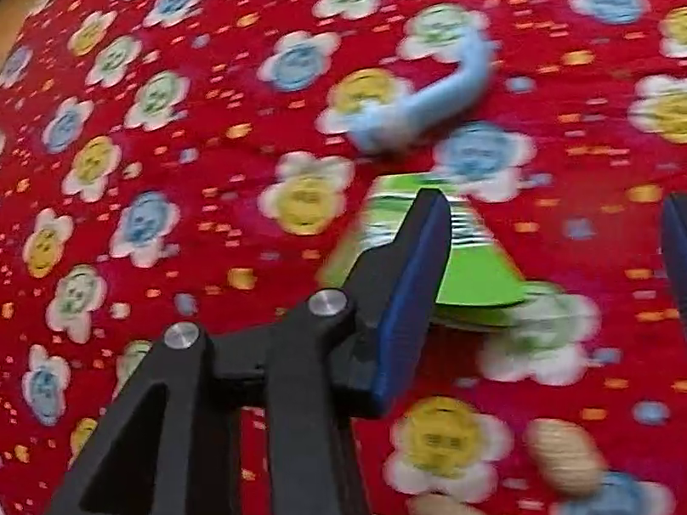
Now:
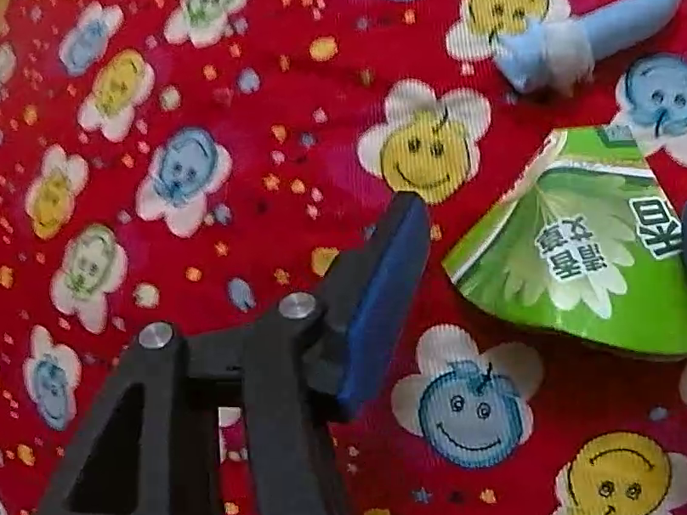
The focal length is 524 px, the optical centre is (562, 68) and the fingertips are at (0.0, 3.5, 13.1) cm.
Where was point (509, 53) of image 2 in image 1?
[357, 127]
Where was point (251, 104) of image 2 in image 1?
[189, 172]
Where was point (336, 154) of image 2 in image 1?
[247, 204]
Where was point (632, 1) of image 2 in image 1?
[446, 83]
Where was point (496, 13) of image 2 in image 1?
[357, 98]
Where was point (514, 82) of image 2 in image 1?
[361, 148]
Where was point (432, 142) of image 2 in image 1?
[310, 193]
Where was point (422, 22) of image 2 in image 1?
[307, 107]
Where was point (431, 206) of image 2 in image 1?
[309, 236]
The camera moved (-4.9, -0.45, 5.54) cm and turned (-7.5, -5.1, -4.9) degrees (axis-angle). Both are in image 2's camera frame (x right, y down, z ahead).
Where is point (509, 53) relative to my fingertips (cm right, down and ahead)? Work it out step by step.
Match in image 1: (357, 127)
Lens distortion: too large to triangulate
Depth by eye ~ 14.6 cm
Right of the camera = (x - centre x) * depth / focal length = (509 - 562) * 14.6 / 524 = -1.5 cm
Down from the camera = (y - centre y) * depth / focal length = (53 - 68) * 14.6 / 524 = -0.4 cm
From the fingertips = (right, down, depth) - fingertips = (-1.5, -0.4, 14.6) - (0.0, 3.5, 13.1) = (-1.5, -3.9, 1.5) cm
Would the fingertips close on that exact spot? no
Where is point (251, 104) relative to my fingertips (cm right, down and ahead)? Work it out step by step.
Match in image 1: (189, 172)
Lens distortion: too large to triangulate
Depth by eye ~ 15.1 cm
Right of the camera ~ -10.3 cm
Down from the camera ~ 1.2 cm
From the fingertips = (right, down, depth) - fingertips = (-10.3, 1.2, 15.1) - (0.0, 3.5, 13.1) = (-10.3, -2.3, 2.0) cm
Would the fingertips close on that exact spot? no
